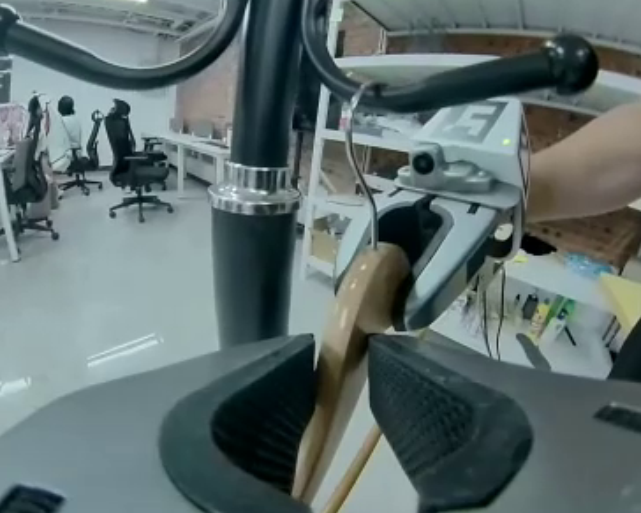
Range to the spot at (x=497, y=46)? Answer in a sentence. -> I'd say 3.7ft.
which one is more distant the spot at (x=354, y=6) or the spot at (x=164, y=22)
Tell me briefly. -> The spot at (x=164, y=22), I'd say.
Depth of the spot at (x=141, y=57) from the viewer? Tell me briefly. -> Looks like 11.2ft.
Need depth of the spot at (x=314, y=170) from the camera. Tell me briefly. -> Estimated at 5.2ft.
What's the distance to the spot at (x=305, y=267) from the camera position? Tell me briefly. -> Roughly 6.2ft.
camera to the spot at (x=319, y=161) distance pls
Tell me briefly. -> 5.1ft.
